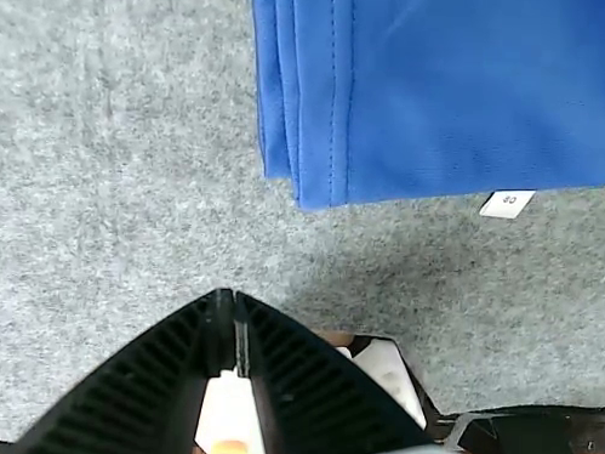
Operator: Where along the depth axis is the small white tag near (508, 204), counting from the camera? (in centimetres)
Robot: It's 20.7cm away.
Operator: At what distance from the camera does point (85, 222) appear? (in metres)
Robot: It's roughly 0.195m from the lens.
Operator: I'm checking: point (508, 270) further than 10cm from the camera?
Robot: yes
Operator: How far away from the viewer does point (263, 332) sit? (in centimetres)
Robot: Point (263, 332) sits about 11.5cm away.
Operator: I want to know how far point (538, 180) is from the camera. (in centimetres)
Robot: The depth is 19.1cm.
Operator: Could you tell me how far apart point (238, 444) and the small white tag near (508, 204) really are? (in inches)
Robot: Around 6.2in, point to point.
